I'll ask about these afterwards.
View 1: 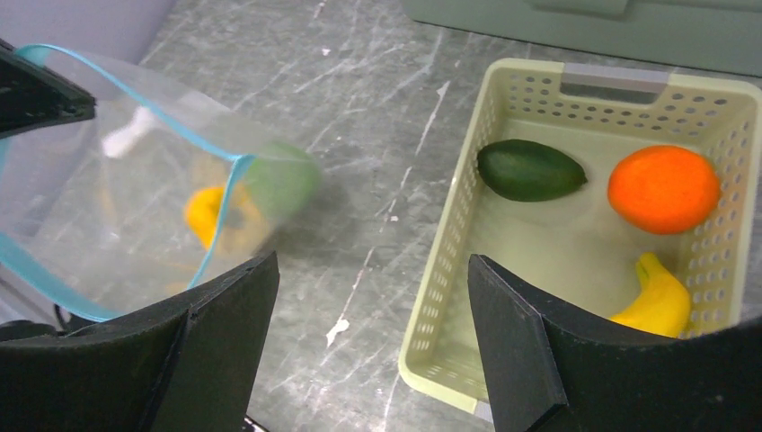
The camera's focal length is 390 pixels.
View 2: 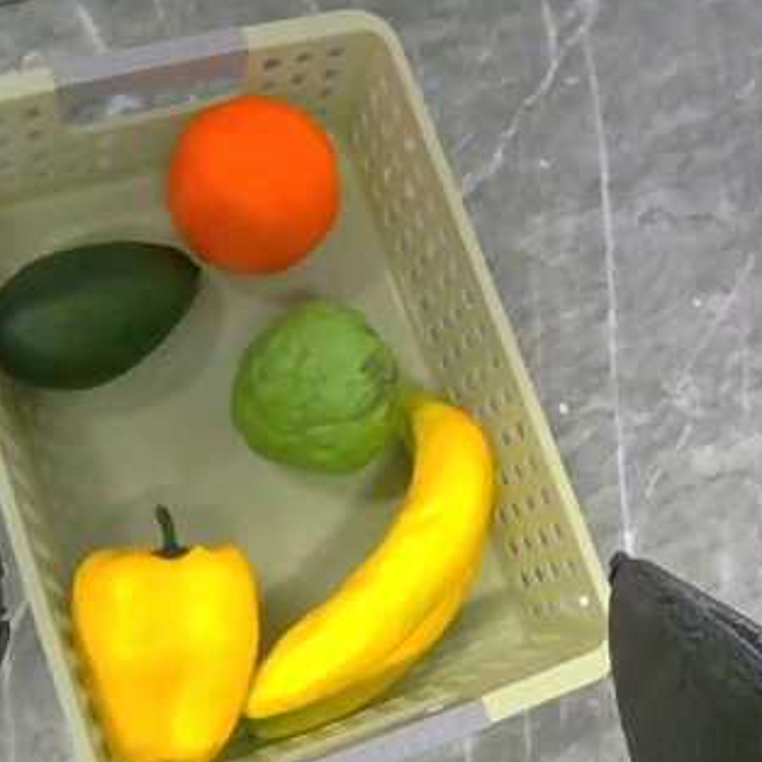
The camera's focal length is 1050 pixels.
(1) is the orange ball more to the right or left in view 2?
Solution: Left.
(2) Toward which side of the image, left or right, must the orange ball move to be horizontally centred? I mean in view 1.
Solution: Left.
